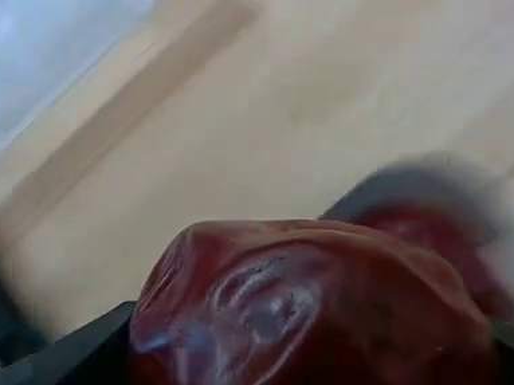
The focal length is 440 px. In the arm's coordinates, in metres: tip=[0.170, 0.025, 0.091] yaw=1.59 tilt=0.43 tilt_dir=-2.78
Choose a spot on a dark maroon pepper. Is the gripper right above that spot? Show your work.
Dark maroon pepper: pixel (309, 350)
Spot straight below the gripper: (292, 321)
Offset right in the image ~ 0.005 m
Offset up in the image ~ 0.000 m
Image right, in the arm's axes = (cos(yaw), sin(yaw)) = (cos(1.59), sin(1.59)) = (-0.019, 1.000)
Image up, in the arm's axes = (-sin(yaw), cos(yaw)) = (-1.000, -0.019)
Move = offset right * image right + offset up * image up = 0.005 * (-0.019, 1.000) + 0.000 * (-1.000, -0.019) = (0.000, 0.005) m
New position = tip + move = (0.170, 0.025) + (0.000, 0.005) = (0.170, 0.030) m
Distance to move = sqrt(0.000**2 + 0.005**2) = 0.005 m
Lined up (within 0.02 m)? 0.005 < 0.02, so yes
